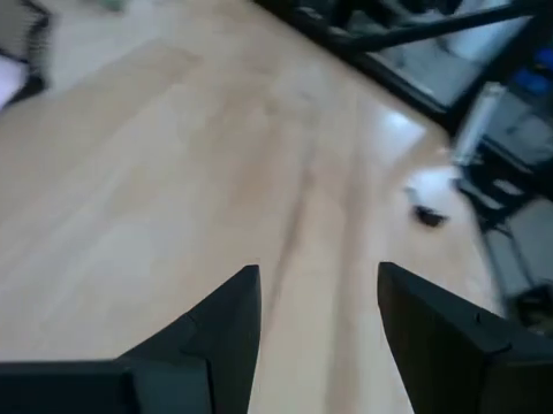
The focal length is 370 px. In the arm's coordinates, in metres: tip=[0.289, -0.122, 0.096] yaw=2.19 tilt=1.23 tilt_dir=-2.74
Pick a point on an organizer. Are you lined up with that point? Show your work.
Organizer: at (6, 24)
Spot straight below the gripper: (184, 393)
Gap right in the picture ≈ -0.163 m
Gap up in the picture ≈ 0.178 m
Picture right, in the arm's axes = (cos(yaw), sin(yaw)) = (cos(2.19), sin(2.19)) = (-0.580, 0.814)
Picture up, in the arm's axes = (-sin(yaw), cos(yaw)) = (-0.814, -0.580)
Move = gap right × picture right + gap up × picture up = -0.163 × (-0.580, 0.814) + 0.178 × (-0.814, -0.580) = (-0.050, -0.236) m
Target = tip + move = (0.289, -0.122) + (-0.050, -0.236) = (0.239, -0.358) m
Distance to move = √((-0.050)² + (-0.236)²) = 0.241 m
Lined up (within 0.02 m)? 0.241 ≥ 0.02, so no
